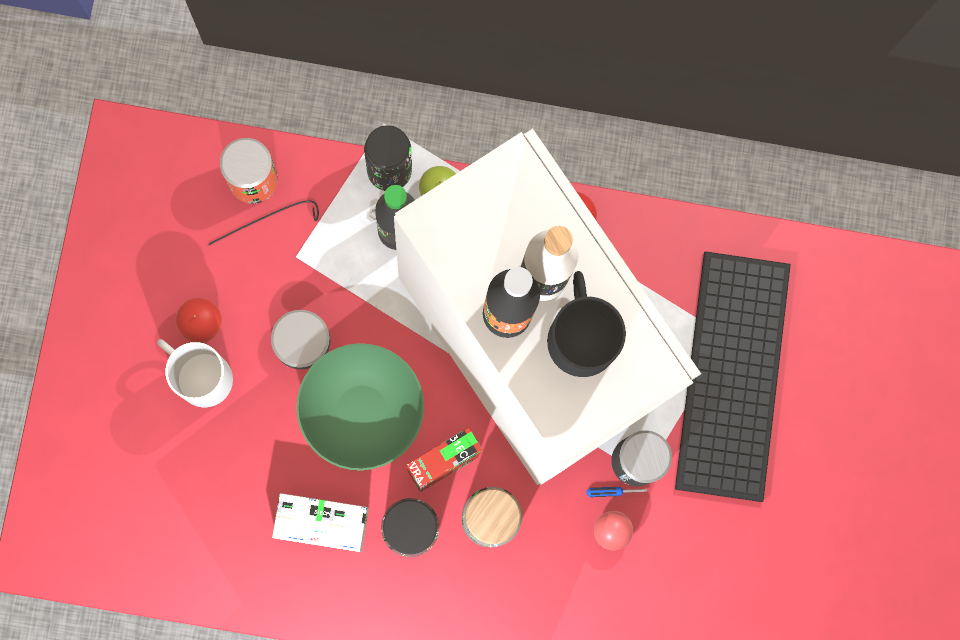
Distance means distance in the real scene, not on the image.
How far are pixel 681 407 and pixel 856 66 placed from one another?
0.76 meters

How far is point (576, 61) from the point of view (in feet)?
9.84

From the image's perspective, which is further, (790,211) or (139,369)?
(790,211)

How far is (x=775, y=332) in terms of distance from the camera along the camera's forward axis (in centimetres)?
240.7

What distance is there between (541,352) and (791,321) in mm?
605

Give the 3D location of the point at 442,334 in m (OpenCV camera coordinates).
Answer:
(-0.054, 0.021, 2.318)

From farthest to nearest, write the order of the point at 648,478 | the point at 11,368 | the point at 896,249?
1. the point at 11,368
2. the point at 896,249
3. the point at 648,478

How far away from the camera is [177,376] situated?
7.750 ft

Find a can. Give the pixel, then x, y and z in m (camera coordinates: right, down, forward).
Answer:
[641, 458], at (0.227, 0.194, 2.277)

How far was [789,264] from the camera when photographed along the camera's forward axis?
2426 mm

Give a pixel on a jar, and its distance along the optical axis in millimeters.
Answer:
[491, 517], 2256 millimeters

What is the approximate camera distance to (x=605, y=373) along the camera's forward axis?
1.97 meters

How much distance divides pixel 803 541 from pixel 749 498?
0.10 meters

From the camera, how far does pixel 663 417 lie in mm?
2397

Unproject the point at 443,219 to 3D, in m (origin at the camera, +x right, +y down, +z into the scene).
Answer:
(-0.045, -0.123, 1.987)

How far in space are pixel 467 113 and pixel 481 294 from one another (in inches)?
53.93

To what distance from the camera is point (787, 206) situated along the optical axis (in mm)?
3284

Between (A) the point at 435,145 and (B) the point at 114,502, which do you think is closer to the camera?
(B) the point at 114,502

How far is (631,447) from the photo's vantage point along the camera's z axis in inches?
89.71
